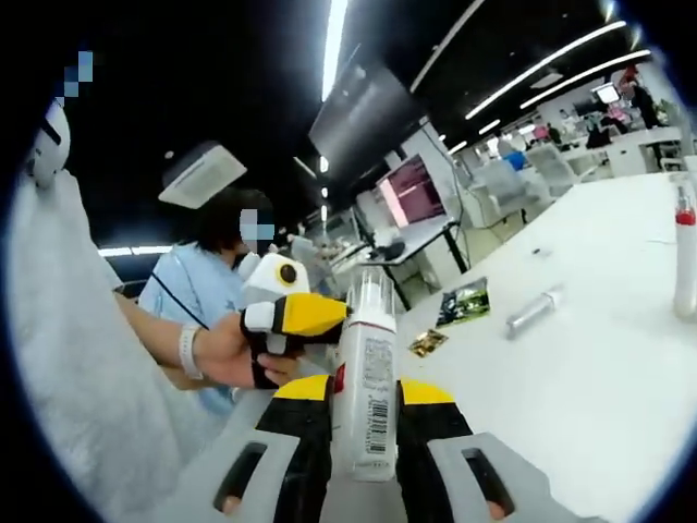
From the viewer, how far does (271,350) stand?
18.4cm

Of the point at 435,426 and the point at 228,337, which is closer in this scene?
the point at 435,426

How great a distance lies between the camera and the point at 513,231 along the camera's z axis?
2327 millimetres

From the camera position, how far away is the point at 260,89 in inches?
59.96

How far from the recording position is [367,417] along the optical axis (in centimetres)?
8.2

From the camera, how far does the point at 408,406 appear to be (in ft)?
0.25

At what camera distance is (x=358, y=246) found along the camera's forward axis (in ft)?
5.07

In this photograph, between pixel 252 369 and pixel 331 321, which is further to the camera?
pixel 252 369

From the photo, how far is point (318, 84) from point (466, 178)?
272.1 centimetres

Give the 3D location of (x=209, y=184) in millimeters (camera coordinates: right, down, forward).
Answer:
(-1767, -1018, 2064)

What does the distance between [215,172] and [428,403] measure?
8.962ft

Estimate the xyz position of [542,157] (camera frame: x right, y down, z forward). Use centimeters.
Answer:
(141.6, -91.6, 123.0)

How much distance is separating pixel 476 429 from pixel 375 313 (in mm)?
199

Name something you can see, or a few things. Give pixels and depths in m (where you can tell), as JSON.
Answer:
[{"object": "small tube", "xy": [534, 311], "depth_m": 0.262}, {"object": "red-collared bottle", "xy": [685, 262]}, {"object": "white spray bottle", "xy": [365, 376], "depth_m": 0.094}, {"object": "white table", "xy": [610, 360]}]

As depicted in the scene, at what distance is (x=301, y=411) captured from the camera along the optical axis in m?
0.07

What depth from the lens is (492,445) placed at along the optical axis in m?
0.05

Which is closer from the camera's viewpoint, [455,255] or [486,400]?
[486,400]

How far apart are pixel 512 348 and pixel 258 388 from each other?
0.33m
